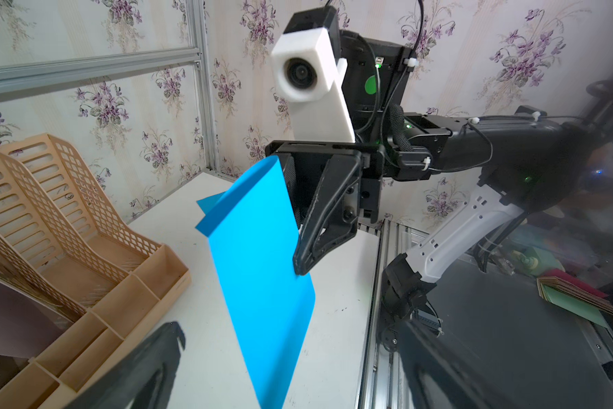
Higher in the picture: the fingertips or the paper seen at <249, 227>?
the paper seen at <249, 227>
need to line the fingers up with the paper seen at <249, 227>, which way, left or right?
left
